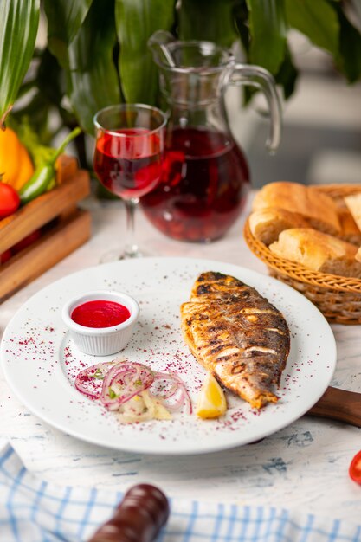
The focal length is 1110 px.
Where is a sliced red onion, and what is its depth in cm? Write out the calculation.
Location: (132, 384)
Edges: (76, 377), (187, 392)
Apparent size = sqrt((187 - 76)**2 + (392 - 377)**2) = 112 px
Real size ~ 10.3 cm
Depth = focal length * real size / apparent size = 1110 * 10.3 / 112 = 102.1 cm
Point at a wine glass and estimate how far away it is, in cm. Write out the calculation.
Location: (130, 159)
Edges: (126, 256), (132, 104)
Apparent size = sqrt((132 - 126)**2 + (256 - 104)**2) = 152 px
Real size ~ 16.5 cm
Depth = focal length * real size / apparent size = 1110 * 16.5 / 152 = 120.5 cm
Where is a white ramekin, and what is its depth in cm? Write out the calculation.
Location: (101, 334)
Edges: (69, 332), (138, 313)
Apparent size = sqrt((138 - 69)**2 + (332 - 313)**2) = 72 px
Real size ~ 6.9 cm
Depth = focal length * real size / apparent size = 1110 * 6.9 / 72 = 106.4 cm
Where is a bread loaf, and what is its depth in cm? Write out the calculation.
Location: (300, 204)
Edges: (261, 190), (338, 220)
Apparent size = sqrt((338 - 261)**2 + (220 - 190)**2) = 83 px
Real size ~ 9.2 cm
Depth = focal length * real size / apparent size = 1110 * 9.2 / 83 = 123.0 cm
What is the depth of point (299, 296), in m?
1.156
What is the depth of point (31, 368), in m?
1.053
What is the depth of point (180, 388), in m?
1.036
